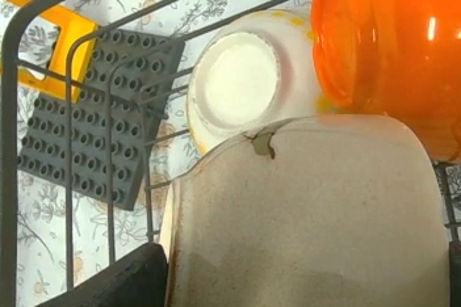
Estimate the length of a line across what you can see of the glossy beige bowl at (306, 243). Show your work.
Real span: about 6.7 cm
Opposite edges: (169, 289), (448, 303)
Span in pixels = sqrt((448 - 169)^2 + (303 - 289)^2) = 279 px
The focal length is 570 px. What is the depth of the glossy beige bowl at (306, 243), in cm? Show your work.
Distance from the camera = focal length * real span / span in pixels = 570 * 6.7 / 279 = 13.7 cm
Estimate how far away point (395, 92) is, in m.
0.208
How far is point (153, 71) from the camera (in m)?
0.402
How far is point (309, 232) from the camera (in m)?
0.133
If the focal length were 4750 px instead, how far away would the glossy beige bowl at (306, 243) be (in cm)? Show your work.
Distance from the camera = focal length * real span / span in pixels = 4750 * 6.7 / 279 = 114.1 cm
